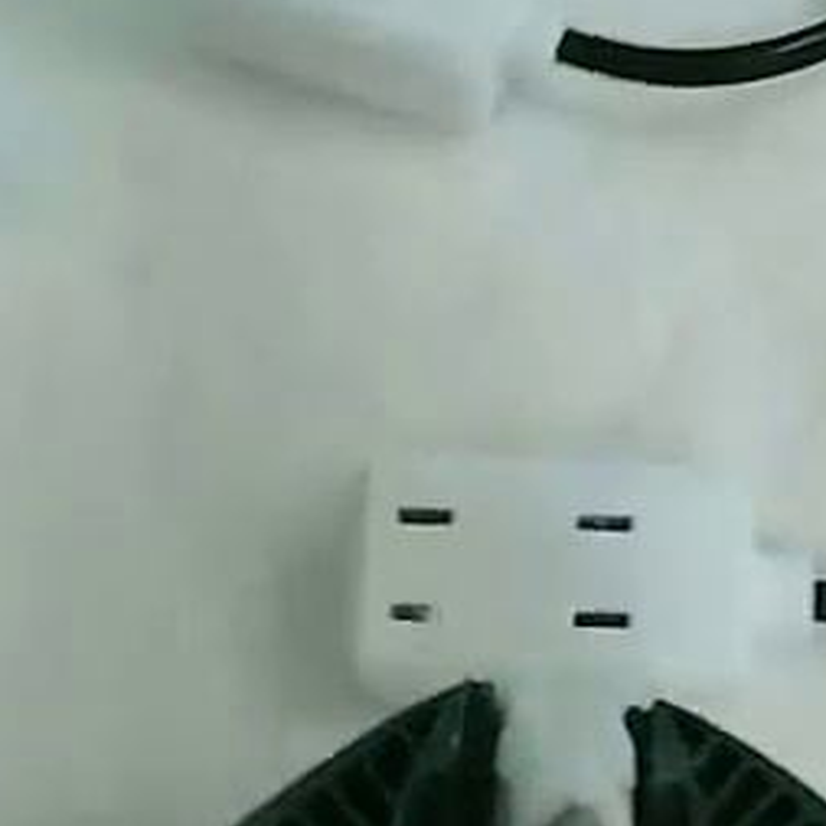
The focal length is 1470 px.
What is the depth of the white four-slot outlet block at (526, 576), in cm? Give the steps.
True size: about 5.8 cm
Edges: (357, 576), (811, 576)
Size in the image = 811 - 357 = 454 px
Distance = focal length * true size / size in the image = 1470 * 5.8 / 454 = 18.8 cm
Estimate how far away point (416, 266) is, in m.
0.210
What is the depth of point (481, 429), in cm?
20.3
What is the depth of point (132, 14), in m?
0.223
